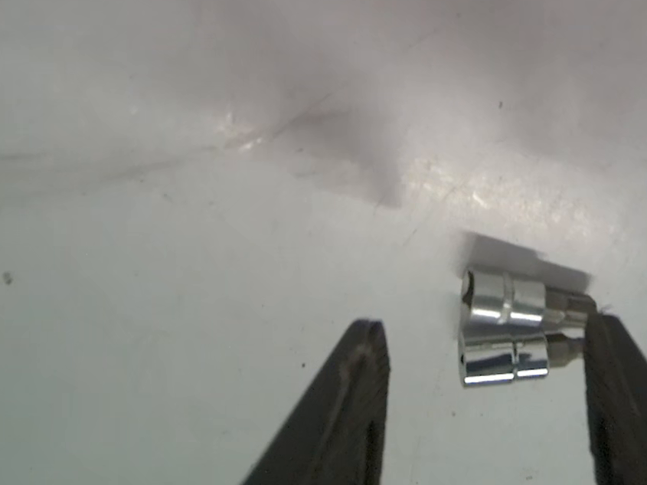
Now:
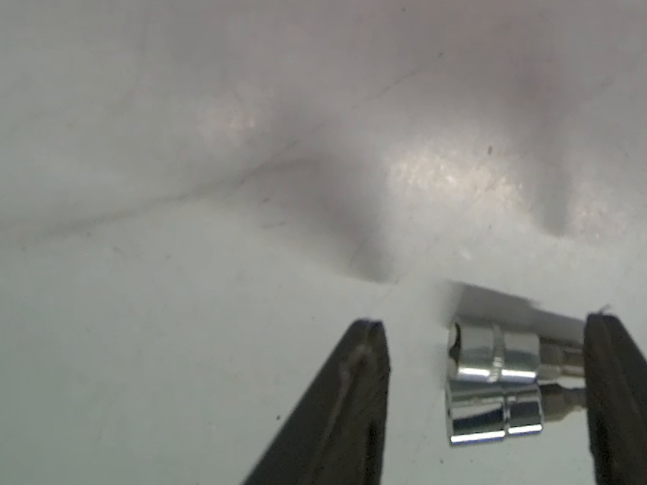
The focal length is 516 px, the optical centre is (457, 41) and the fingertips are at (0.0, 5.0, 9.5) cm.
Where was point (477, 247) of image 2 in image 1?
[488, 198]
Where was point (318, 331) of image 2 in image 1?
[342, 276]
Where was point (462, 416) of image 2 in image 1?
[475, 359]
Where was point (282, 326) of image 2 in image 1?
[311, 271]
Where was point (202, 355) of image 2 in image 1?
[237, 301]
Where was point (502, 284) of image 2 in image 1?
[511, 234]
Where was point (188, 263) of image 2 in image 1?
[229, 209]
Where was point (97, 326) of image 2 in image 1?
[143, 270]
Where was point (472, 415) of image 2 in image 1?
[484, 358]
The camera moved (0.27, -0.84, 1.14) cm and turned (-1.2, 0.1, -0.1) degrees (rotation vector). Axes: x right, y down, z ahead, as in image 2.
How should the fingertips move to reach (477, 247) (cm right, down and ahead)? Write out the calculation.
In image 1: (488, 198)
Lens distortion: small
Without the rotation = (488, 198) rotated by (1.2, -0.1, 0.1) degrees = (487, 186)
Parallax in y = 186 - 247 = -61 px
Pixels from centre = 186 - 41 = 145 px
Depth = (focal length · move down - pixels from centre · move ahead) / parallax = (516 · (-0.84) - 145 · 1.14) / (-61) = (-433.44 - 165.3) / (-61) = -598.74 / (-61) = 9.8 cm
Right of the camera ≈ 0.4 cm
Down from the camera ≈ 3.7 cm
Offset = (right, down, depth) - fingertips = (0.4, 3.7, 9.8) - (0.0, 5.0, 9.5) = (0.4, -1.3, 0.3) cm
Is that point where the fingertips would close? maybe
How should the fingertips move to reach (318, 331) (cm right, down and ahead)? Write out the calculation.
In image 1: (342, 276)
Lens distortion: small
Without the rotation = (342, 276) rotated by (1.2, -0.1, 0.1) degrees = (342, 263)
Parallax in y = 263 - 331 = -68 px
Pixels from centre = 263 - 41 = 222 px
Depth = (focal length · move down - pixels from centre · move ahead) / parallax = (516 · (-0.84) - 222 · 1.14) / (-68) = (-433.44 - 253.08) / (-68) = -686.52 / (-68) = 10.1 cm
Right of the camera ≈ -2.7 cm
Down from the camera ≈ 5.3 cm
Offset = (right, down, depth) - fingertips = (-2.7, 5.3, 10.1) - (0.0, 5.0, 9.5) = (-2.7, 0.3, 0.6) cm
Is that point where the fingertips would close? maybe
